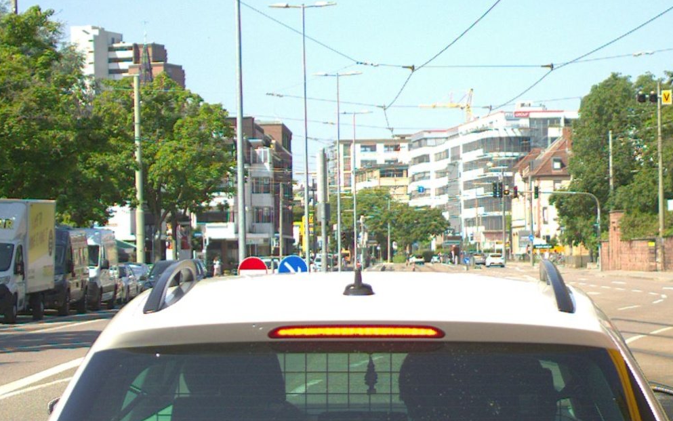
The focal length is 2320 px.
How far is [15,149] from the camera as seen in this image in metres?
65.2

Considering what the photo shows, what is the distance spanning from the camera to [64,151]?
2966 inches

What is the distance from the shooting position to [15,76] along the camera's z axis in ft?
217

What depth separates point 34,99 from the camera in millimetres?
73286

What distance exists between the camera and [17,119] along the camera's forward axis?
66487 mm
